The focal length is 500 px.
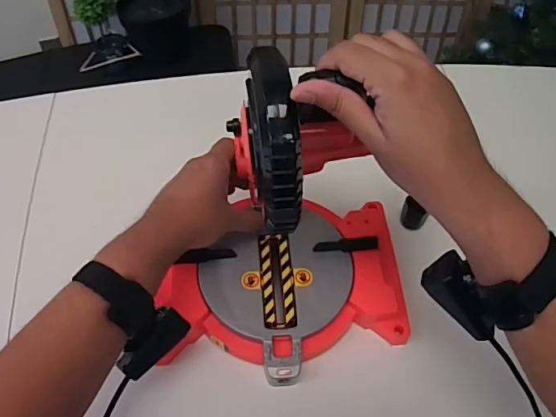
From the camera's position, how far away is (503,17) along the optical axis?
3.862 ft

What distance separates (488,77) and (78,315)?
70.5 cm

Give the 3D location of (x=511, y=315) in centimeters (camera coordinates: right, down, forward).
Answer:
(15.2, 6.7, 29.1)

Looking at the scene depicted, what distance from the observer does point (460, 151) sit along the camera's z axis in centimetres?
27.5

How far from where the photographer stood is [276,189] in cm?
32.7

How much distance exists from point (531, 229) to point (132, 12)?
1067mm

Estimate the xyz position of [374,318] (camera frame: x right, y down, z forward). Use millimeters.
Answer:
(96, 107, 475)

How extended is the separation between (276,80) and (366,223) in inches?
9.50

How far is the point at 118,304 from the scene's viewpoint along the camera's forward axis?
1.142ft

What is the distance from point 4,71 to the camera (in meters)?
1.226

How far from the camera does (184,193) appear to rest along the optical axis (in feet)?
1.391

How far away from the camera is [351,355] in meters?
0.478

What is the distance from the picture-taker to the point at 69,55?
127.7cm

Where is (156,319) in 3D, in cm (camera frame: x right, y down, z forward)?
(-9.8, 9.1, 38.9)

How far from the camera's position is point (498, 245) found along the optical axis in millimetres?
275
